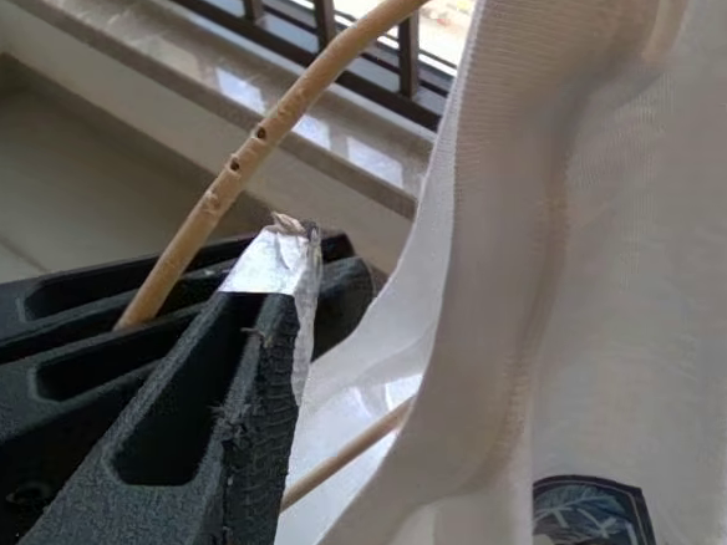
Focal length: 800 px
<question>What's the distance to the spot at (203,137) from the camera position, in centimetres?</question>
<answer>127.6</answer>
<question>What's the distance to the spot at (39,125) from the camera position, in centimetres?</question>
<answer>153.1</answer>
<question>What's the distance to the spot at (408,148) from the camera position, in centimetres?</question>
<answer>104.1</answer>
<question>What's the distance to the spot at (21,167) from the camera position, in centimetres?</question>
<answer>146.5</answer>
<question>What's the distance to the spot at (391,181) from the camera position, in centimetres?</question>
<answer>101.0</answer>
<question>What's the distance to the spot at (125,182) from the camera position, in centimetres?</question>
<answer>143.1</answer>
